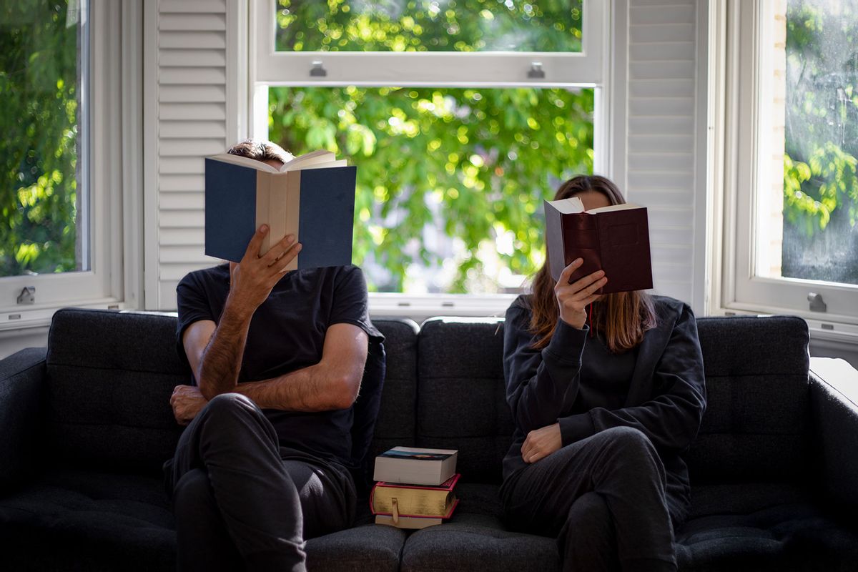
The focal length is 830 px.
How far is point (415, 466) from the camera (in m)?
1.93
